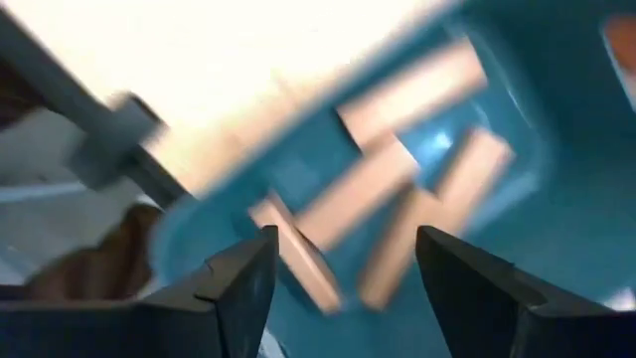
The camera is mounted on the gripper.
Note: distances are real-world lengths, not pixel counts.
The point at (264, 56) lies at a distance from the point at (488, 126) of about 0.131 m.
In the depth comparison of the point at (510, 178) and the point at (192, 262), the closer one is the point at (192, 262).
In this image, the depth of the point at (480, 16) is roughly 0.160 m.
